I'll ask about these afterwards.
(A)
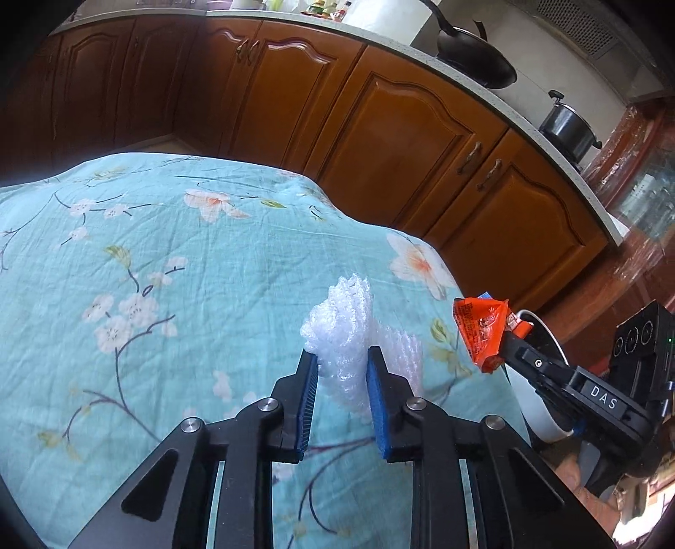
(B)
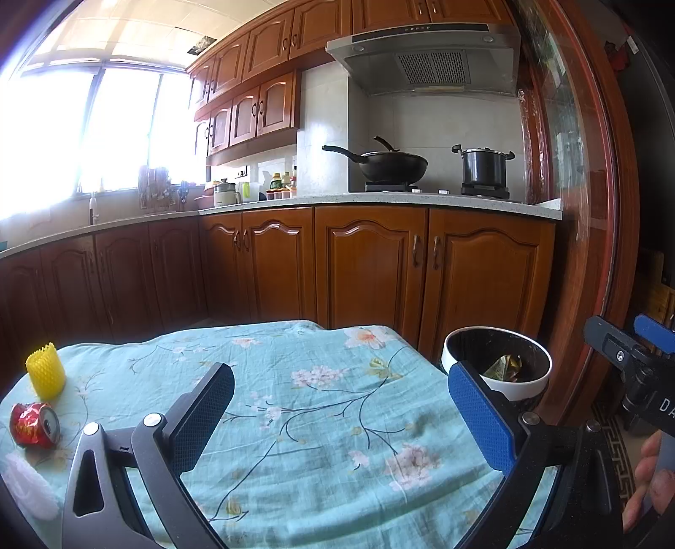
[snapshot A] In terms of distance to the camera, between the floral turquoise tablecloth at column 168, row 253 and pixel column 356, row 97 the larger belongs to pixel column 356, row 97.
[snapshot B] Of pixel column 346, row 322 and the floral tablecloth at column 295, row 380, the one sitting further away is pixel column 346, row 322.
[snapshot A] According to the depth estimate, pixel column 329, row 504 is 107 mm from the camera.
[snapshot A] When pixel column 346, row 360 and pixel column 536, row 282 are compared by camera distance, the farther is pixel column 536, row 282.
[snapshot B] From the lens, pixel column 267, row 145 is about 1576 mm away.
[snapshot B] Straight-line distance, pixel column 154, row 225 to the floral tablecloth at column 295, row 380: 1366 mm.
